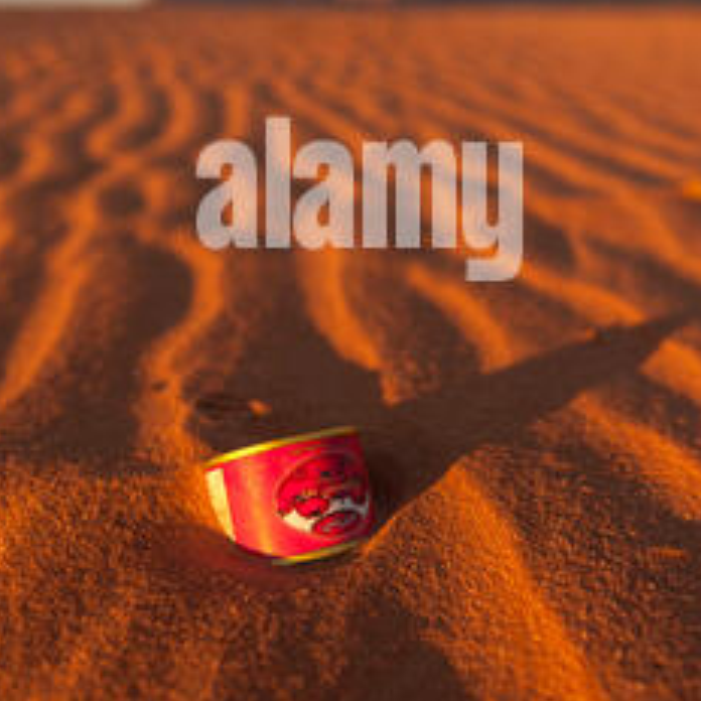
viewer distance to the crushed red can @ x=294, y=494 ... 22.3 inches
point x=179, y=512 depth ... 22.8 inches
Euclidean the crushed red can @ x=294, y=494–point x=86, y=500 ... 4.4 inches
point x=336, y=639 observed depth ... 21.8 inches
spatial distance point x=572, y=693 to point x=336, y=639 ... 4.7 inches
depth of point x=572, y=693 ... 21.5 inches
